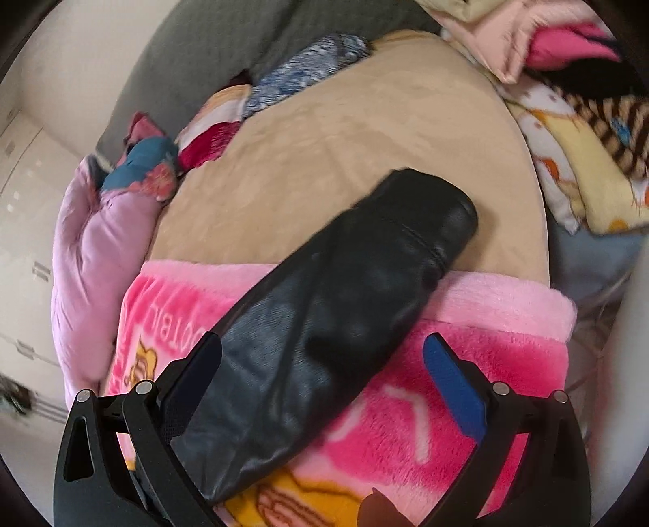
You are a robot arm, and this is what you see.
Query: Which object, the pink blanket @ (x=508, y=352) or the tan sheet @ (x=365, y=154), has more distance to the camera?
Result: tan sheet
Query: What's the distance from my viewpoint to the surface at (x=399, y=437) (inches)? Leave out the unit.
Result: 4.3
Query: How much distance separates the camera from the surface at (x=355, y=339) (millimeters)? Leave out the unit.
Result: 125
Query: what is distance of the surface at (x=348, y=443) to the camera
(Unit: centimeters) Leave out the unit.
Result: 12.1
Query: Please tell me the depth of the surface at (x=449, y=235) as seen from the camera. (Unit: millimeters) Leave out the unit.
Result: 124
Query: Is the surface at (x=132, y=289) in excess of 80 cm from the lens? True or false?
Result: false
